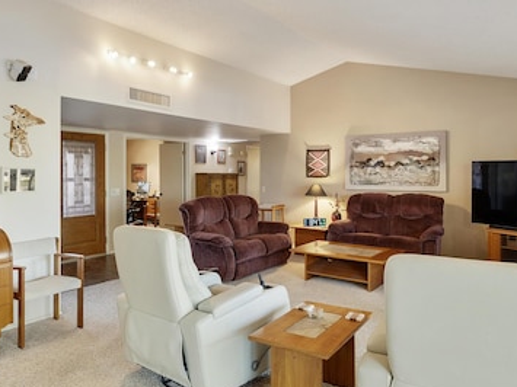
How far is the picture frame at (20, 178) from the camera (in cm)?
360.3
